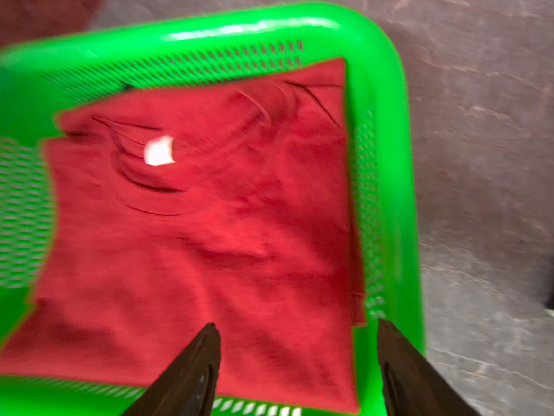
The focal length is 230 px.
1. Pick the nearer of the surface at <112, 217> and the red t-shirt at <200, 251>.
the red t-shirt at <200, 251>
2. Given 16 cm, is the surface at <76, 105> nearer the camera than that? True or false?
false
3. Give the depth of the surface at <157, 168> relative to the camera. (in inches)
8.6 in
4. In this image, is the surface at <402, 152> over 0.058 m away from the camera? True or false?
true
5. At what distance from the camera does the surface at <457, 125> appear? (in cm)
21.8 cm
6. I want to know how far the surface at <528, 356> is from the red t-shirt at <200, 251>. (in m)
0.283 m
